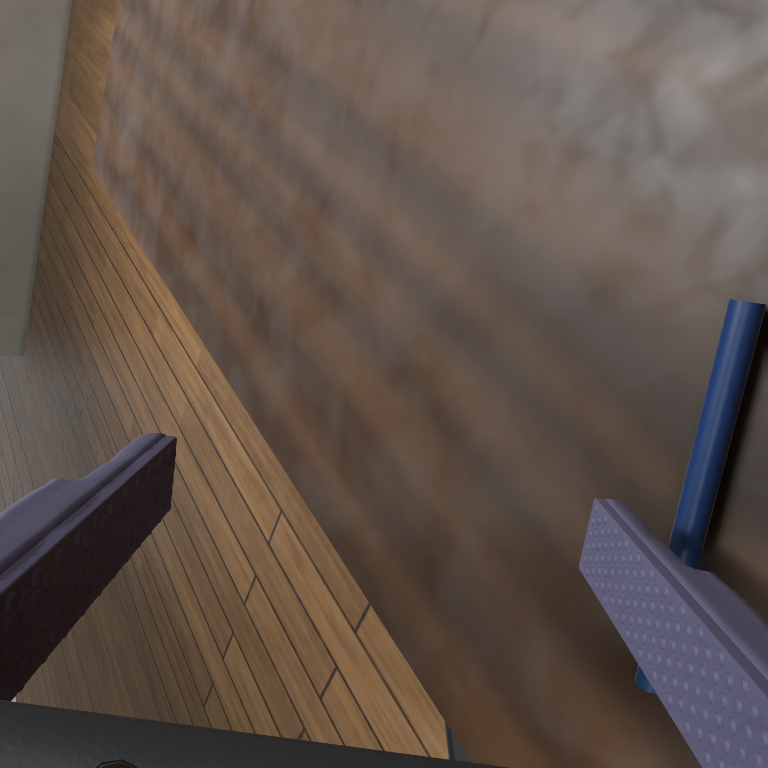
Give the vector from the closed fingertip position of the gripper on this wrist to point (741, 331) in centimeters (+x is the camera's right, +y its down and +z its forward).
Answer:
(10.6, -5.3, -1.0)

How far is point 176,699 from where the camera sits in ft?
8.522

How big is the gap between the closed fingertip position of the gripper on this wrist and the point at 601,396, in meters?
0.094

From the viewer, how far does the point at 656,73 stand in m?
0.225

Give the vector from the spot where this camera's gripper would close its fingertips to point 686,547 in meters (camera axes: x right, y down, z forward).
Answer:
(0.096, 0.015, 0.003)

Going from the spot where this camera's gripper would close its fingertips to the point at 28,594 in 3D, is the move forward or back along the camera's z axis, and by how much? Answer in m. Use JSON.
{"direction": "back", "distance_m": 0.089}

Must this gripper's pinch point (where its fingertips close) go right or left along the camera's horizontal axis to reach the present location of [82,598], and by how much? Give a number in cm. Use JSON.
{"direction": "left", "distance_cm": 6.4}

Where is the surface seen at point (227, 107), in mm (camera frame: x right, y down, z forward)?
(-114, -201, 479)

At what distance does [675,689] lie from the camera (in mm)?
141

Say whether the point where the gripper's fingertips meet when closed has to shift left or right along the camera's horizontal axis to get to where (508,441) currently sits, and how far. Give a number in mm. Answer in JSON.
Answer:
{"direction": "right", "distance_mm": 53}

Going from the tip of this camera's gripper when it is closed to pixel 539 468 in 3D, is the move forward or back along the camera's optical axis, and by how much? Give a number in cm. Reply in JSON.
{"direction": "forward", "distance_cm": 5.9}

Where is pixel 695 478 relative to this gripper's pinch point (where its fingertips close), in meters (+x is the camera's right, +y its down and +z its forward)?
(0.098, -0.008, 0.000)

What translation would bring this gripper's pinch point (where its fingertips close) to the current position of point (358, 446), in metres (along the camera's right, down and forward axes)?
(-0.013, -0.003, 0.153)

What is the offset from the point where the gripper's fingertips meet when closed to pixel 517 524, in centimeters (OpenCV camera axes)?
(5.6, 2.1, 6.8)

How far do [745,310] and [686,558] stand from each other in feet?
0.259

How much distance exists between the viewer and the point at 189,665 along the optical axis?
8.189ft

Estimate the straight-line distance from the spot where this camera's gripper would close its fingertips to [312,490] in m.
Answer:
0.195

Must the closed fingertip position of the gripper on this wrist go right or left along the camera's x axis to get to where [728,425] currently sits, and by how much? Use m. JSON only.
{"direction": "right", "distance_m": 0.105}
